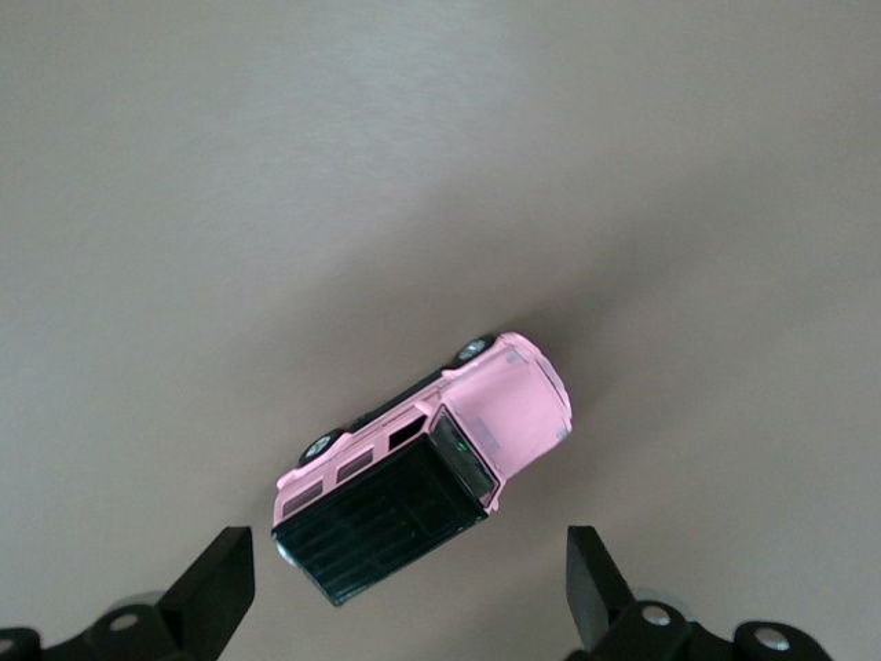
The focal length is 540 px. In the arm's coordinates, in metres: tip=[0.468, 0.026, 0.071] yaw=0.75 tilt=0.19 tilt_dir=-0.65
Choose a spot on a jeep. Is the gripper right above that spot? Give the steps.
Jeep: at (421, 466)
Where the gripper would land: (413, 483)
Offset right in the picture ≈ 0.003 m
Offset up in the picture ≈ 0.006 m
Picture right, in the arm's axes = (cos(yaw), sin(yaw)) = (cos(0.75), sin(0.75)) = (0.732, 0.682)
Picture up, in the arm's axes = (-sin(yaw), cos(yaw)) = (-0.682, 0.732)
Move = offset right × picture right + offset up × picture up = 0.003 × (0.732, 0.682) + 0.006 × (-0.682, 0.732) = (-0.002, 0.006) m
Target = tip + move = (0.468, 0.026) + (-0.002, 0.006) = (0.466, 0.032) m
Distance to move = √((-0.002)² + 0.006²) = 0.006 m
Lined up (within 0.02 m)? 0.006 < 0.02, so yes
